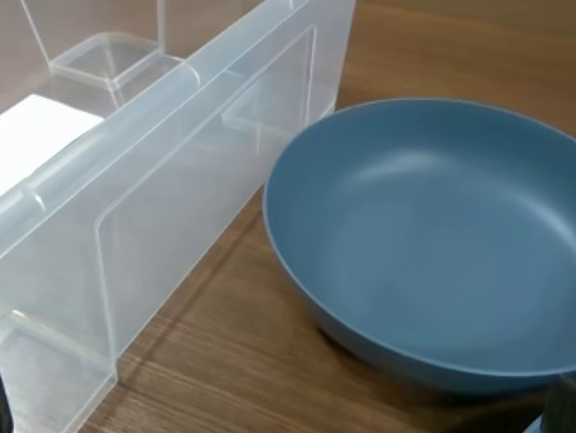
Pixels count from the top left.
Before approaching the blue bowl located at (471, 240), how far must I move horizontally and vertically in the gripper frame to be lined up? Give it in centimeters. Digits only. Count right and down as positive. 10.6, 9.2
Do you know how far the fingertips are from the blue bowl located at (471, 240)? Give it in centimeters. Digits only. 26.2
